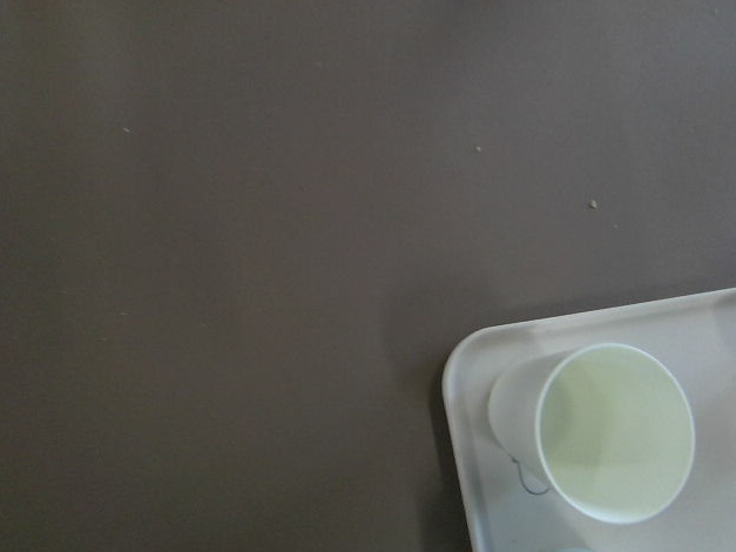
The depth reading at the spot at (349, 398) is 30.7 centimetres.
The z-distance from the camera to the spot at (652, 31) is 36.5 centimetres.
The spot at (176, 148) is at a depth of 30.9 centimetres.
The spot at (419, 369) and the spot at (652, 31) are 27.5 centimetres apart.
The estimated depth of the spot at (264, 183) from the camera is 31.4 centimetres.
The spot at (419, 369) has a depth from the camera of 31.4 centimetres.
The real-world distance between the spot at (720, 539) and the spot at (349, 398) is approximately 24.5 centimetres.
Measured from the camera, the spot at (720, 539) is 33.0 centimetres away.
